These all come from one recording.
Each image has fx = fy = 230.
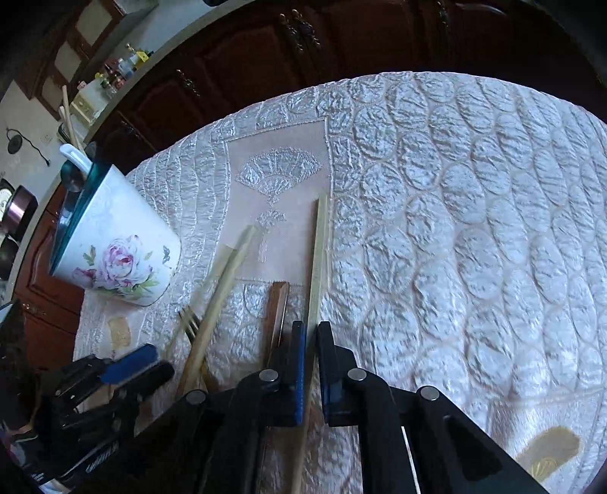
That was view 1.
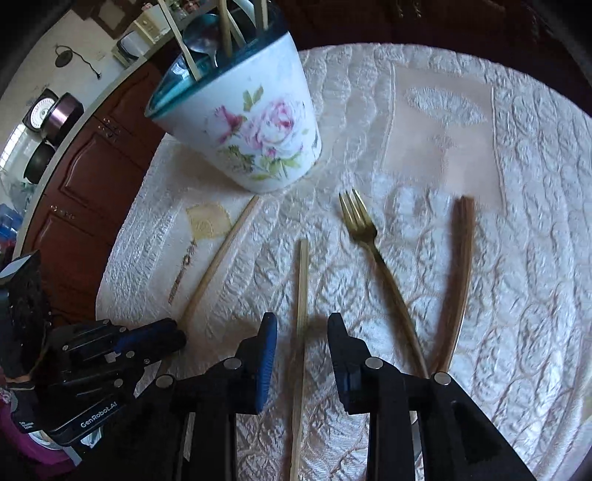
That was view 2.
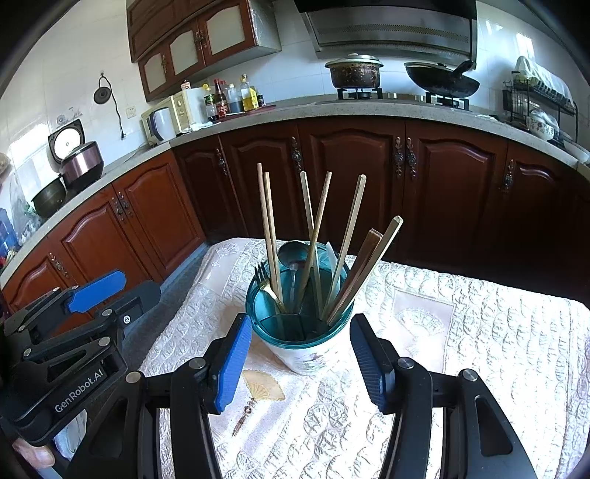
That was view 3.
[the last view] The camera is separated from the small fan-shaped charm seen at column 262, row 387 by 10.8 inches.
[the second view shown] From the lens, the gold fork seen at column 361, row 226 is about 5.6 inches away.
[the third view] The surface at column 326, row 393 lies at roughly 10.1 inches from the camera.
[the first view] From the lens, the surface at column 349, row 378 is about 3.0 inches away.
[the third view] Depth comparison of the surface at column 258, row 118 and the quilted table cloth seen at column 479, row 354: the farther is the surface at column 258, row 118.
